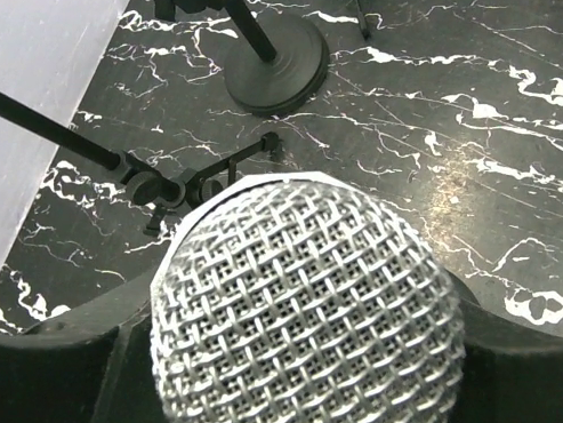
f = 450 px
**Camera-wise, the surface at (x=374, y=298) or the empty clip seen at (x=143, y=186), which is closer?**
The surface at (x=374, y=298).

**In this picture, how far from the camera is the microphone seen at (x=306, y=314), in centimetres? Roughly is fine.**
Approximately 7 centimetres.

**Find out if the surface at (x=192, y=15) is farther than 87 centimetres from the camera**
No.

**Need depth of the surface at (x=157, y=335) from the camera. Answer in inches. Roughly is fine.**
Approximately 3 inches.

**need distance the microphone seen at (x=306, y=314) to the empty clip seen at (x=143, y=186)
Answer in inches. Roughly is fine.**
Approximately 9 inches.

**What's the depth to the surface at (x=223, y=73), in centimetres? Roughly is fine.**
Approximately 46 centimetres.

